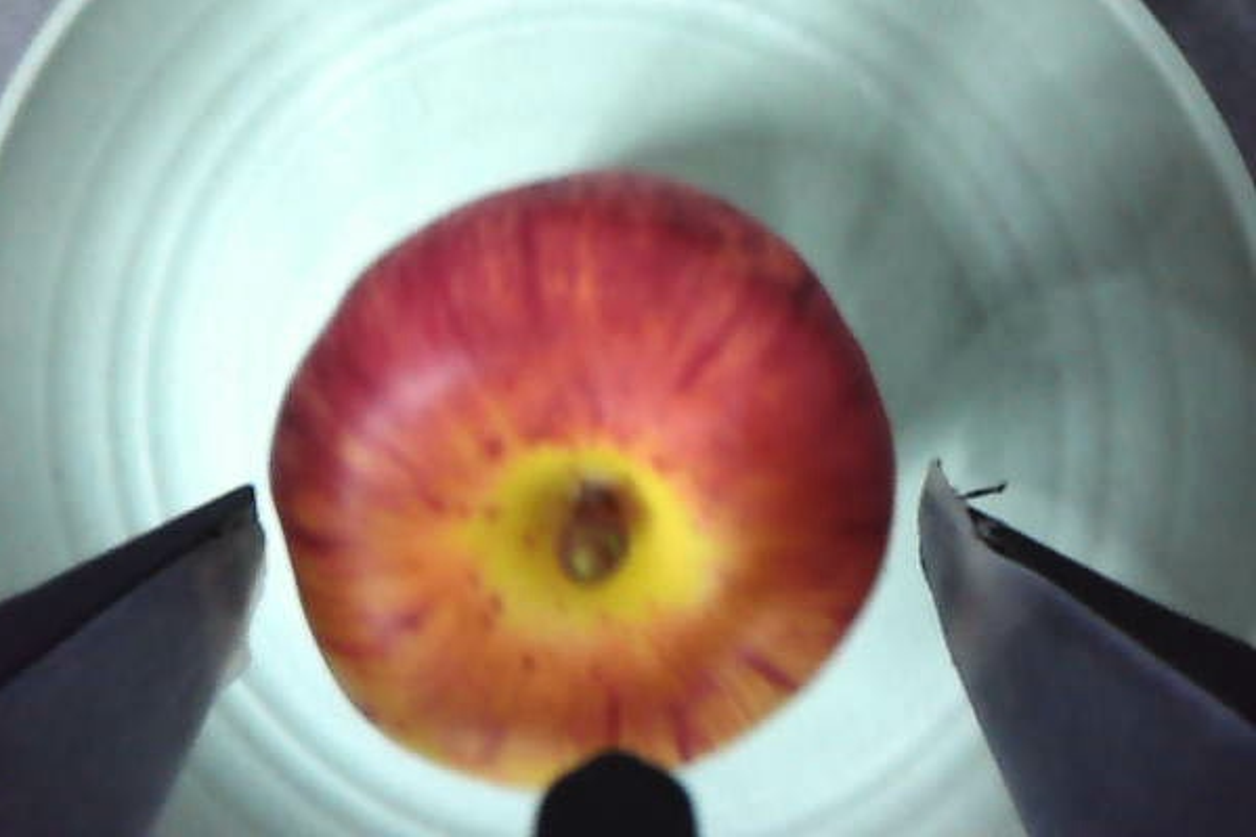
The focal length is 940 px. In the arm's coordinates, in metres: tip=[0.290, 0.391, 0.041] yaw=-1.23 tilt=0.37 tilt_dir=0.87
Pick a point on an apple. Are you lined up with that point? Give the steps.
Apple: pixel (579, 523)
Going straight down, the gripper lands at: (600, 512)
Offset right in the picture ≈ 0.005 m (measured in the arm's xy plane; from this camera angle, the point appears left of the landing spot)
Offset up in the picture ≈ 0.009 m
Picture right, in the arm's axes = (cos(yaw), sin(yaw)) = (cos(-1.23), sin(-1.23)) = (0.334, -0.942)
Picture up, in the arm's axes = (-sin(yaw), cos(yaw)) = (0.942, 0.334)
Move = offset right × picture right + offset up × picture up = 0.005 × (0.334, -0.942) + 0.009 × (0.942, 0.334) = (0.010, -0.002) m
New position = tip + move = (0.290, 0.391) + (0.010, -0.002) = (0.300, 0.389) m
Length of the move = √(0.010² + (-0.002)²) = 0.010 m
Lined up (within 0.02 m)? 0.010 < 0.02, so yes
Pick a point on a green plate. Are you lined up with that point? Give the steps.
Green plate: pixel (168, 143)
Going straight down, the gripper lands at: (600, 512)
Offset right in the picture ≈ -0.073 m
Offset up in the picture ≈ 0.055 m
Picture right, in the arm's axes = (cos(yaw), sin(yaw)) = (cos(-1.23), sin(-1.23)) = (0.334, -0.942)
Picture up, in the arm's axes = (-sin(yaw), cos(yaw)) = (0.942, 0.334)
Move = offset right × picture right + offset up × picture up = -0.073 × (0.334, -0.942) + 0.055 × (0.942, 0.334) = (0.027, 0.087) m
New position = tip + move = (0.290, 0.391) + (0.027, 0.087) = (0.317, 0.478) m
Length of the move = √(0.027² + 0.087²) = 0.091 m
Lined up (within 0.02 m)? 0.091 ≥ 0.02, so no
